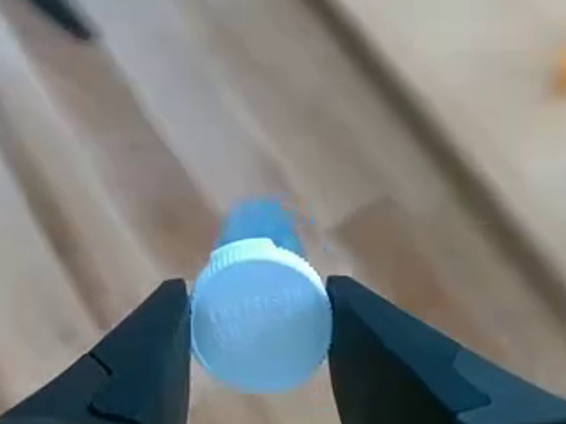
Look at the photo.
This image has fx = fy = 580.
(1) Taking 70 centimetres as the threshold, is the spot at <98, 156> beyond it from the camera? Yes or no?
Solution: no
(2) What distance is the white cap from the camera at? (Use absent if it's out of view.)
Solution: Roughly 10.0 centimetres.
